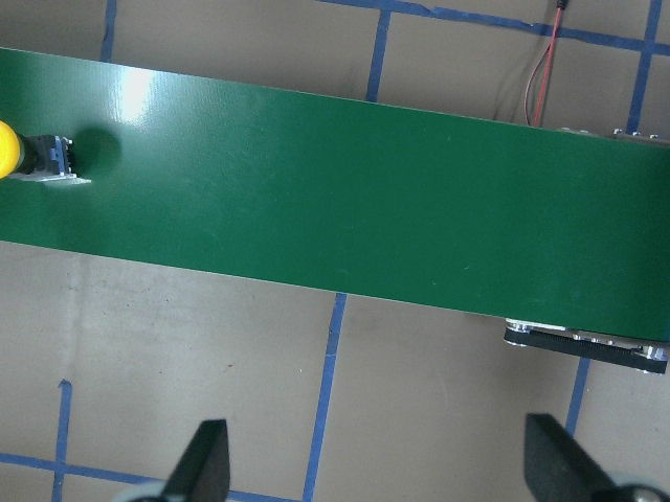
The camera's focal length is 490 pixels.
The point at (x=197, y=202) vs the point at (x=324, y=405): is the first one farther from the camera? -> no
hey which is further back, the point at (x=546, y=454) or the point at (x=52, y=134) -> the point at (x=52, y=134)
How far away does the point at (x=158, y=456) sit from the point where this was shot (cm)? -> 47.6 cm
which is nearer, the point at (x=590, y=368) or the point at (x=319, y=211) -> the point at (x=319, y=211)
